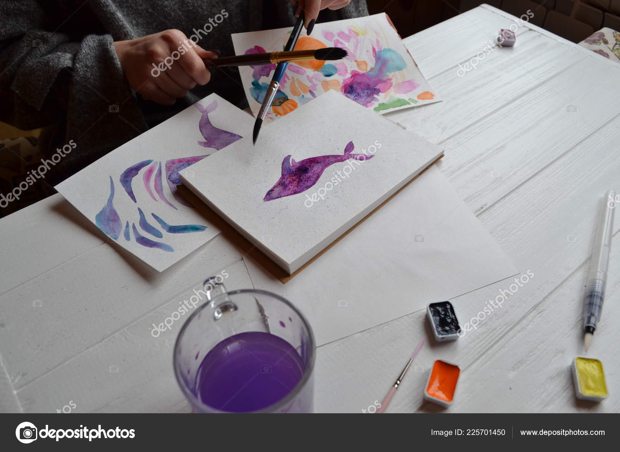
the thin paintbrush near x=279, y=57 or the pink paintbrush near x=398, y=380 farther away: the thin paintbrush
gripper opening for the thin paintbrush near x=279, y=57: 0.8 cm
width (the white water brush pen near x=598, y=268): 1.1 cm
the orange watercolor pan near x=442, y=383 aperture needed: 1.7 cm
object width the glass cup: 7.7 cm
